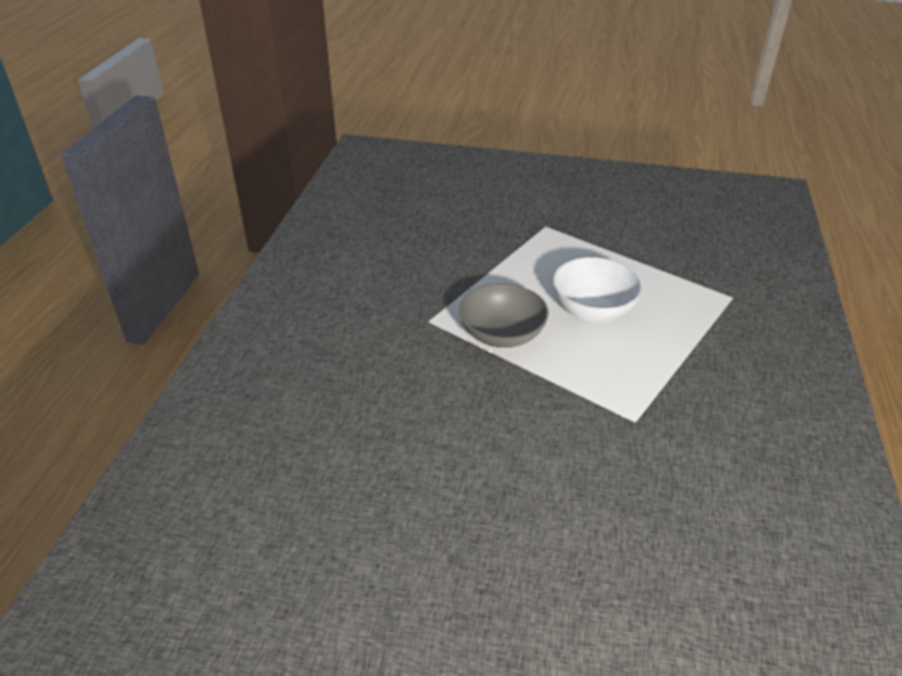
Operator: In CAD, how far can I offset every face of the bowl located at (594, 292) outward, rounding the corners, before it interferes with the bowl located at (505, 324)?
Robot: 21 millimeters.
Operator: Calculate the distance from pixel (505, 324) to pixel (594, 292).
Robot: 150 millimeters.
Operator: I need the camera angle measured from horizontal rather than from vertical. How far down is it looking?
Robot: 40 deg.
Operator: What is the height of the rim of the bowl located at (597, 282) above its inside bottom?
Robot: 46 millimeters.
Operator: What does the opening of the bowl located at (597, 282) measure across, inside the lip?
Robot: 117 millimeters.
